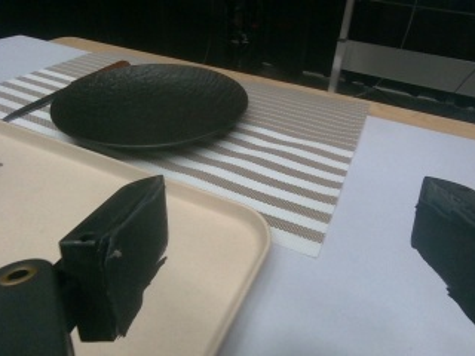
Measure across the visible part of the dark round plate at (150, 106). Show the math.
True size ≈ 20.3 cm
Edges: (51, 106), (247, 106)
Apparent size = 247 − 51 = 196 px
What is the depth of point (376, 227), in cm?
25.3
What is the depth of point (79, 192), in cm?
26.0
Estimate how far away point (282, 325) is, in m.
0.187
